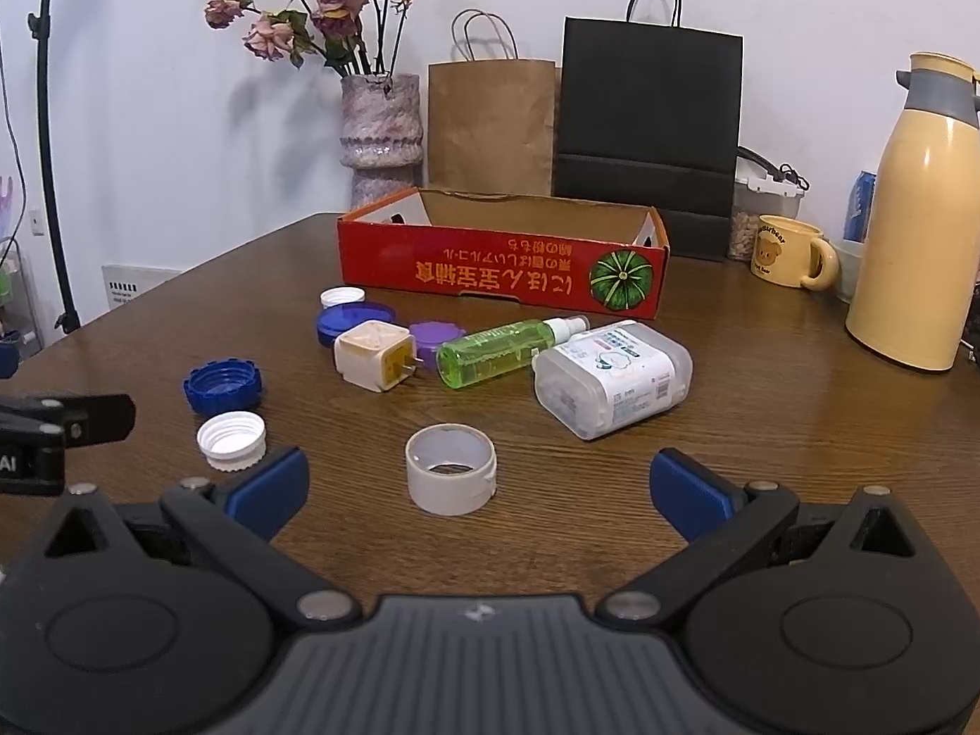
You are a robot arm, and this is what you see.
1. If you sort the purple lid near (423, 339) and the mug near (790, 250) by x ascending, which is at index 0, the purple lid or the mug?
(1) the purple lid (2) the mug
(1) the purple lid
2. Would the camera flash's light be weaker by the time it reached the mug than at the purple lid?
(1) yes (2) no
(1) yes
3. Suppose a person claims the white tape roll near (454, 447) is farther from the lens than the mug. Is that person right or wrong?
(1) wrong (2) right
(1) wrong
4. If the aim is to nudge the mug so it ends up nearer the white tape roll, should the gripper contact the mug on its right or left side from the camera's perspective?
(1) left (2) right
(2) right
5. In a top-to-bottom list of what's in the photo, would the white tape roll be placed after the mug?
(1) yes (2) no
(1) yes
